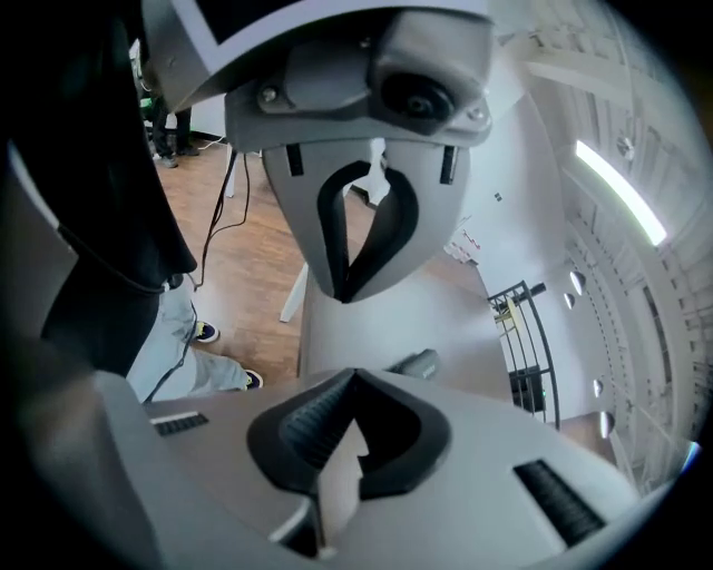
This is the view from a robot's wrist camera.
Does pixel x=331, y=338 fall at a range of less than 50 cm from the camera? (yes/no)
Yes
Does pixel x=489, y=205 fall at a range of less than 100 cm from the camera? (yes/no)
No
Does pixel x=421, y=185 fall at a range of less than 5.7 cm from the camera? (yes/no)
No
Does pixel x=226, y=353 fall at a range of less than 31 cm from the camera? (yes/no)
No
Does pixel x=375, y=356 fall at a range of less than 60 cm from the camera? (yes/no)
Yes
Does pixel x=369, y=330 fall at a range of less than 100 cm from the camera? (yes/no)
Yes
